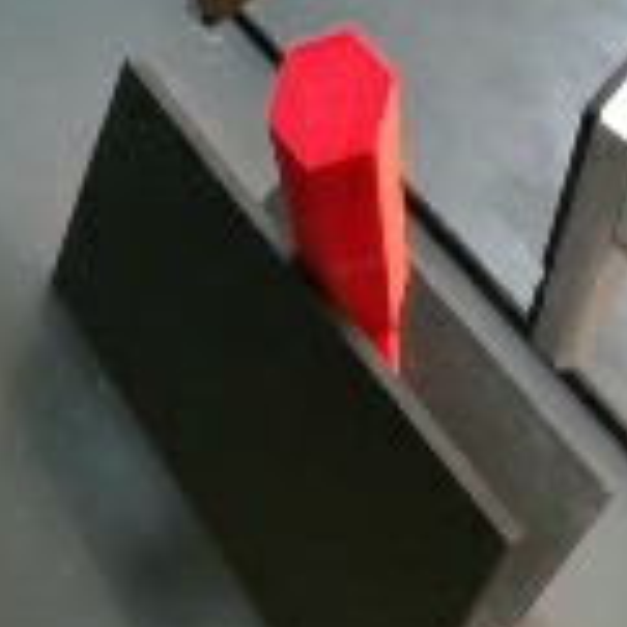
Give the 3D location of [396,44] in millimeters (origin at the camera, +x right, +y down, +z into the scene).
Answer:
(46, -113, 450)

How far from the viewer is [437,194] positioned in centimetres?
40.9

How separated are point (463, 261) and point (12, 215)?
0.245 metres

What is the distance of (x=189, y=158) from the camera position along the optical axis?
0.177m

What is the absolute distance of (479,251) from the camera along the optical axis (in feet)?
1.293

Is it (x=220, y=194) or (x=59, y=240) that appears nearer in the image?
(x=220, y=194)

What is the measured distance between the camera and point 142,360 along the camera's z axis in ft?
0.617

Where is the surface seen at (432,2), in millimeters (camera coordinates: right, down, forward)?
(68, -133, 458)

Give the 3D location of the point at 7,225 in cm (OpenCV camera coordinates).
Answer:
(-8.0, -1.7, 21.4)

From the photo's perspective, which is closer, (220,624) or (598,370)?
(220,624)

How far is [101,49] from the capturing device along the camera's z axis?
333mm

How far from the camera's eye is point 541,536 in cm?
20.4

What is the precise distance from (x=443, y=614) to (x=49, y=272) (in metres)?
0.122

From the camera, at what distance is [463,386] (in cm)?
22.2

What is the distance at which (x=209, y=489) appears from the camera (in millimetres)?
176

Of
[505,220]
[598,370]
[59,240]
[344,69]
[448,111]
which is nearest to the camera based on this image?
[344,69]

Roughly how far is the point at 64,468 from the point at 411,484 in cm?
7.1

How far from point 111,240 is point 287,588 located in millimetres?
75

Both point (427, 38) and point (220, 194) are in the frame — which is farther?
point (427, 38)

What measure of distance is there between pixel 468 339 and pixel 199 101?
0.579 ft

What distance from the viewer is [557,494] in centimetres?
20.7

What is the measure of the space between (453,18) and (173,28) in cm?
15.7

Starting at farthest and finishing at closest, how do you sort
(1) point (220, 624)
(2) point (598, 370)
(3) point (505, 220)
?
(3) point (505, 220) → (2) point (598, 370) → (1) point (220, 624)
